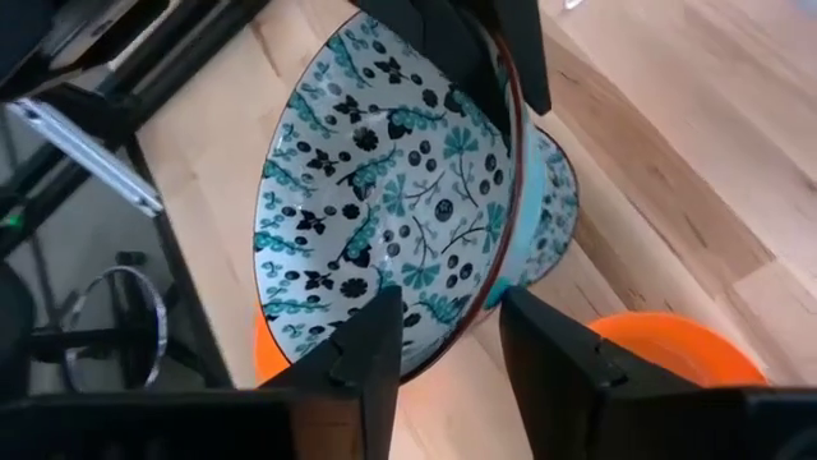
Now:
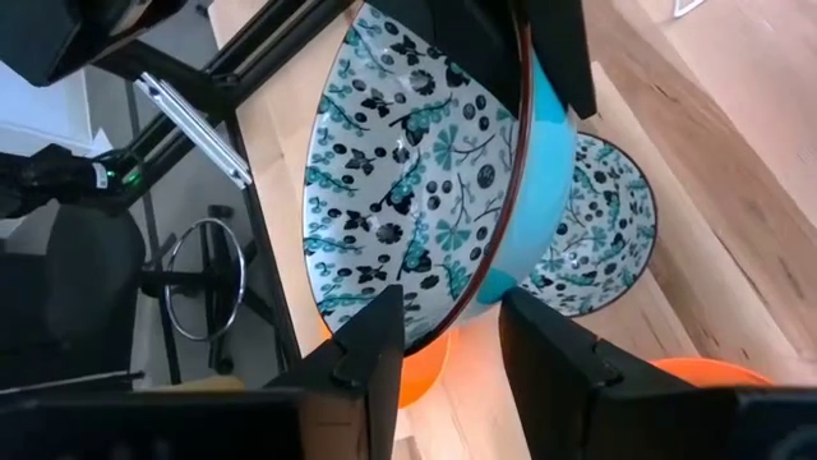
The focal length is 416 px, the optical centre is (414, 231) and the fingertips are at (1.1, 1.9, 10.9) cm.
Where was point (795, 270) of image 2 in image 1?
[697, 222]
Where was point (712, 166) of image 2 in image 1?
[616, 137]
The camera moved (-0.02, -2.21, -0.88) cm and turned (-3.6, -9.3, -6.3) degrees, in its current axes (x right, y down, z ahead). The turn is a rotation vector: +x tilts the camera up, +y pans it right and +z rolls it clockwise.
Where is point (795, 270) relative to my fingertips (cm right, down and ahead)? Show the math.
Same point in image 1: (697, 222)
Lens distortion: small
Without the rotation = (697, 222) rotated by (3.6, 9.3, 6.3) degrees = (810, 232)
Disparity in y = 232 - 270 = -38 px
Pixels from centre = 232 - 231 = 1 px
Depth = (focal length · move down - pixels from centre · move ahead) / disparity = (416 · (-2.21) - 1 · (-0.88)) / (-38) = (-919.36 - (-0.88)) / (-38) = -918.48 / (-38) = 24.2 cm
Right of the camera ≈ 22.5 cm
Down from the camera ≈ 2.3 cm
Offset = (right, down, depth) - fingertips = (22.5, 2.3, 24.2) - (1.1, 1.9, 10.9) = (21.4, 0.4, 13.3) cm
Would the fingertips close on that exact spot? no
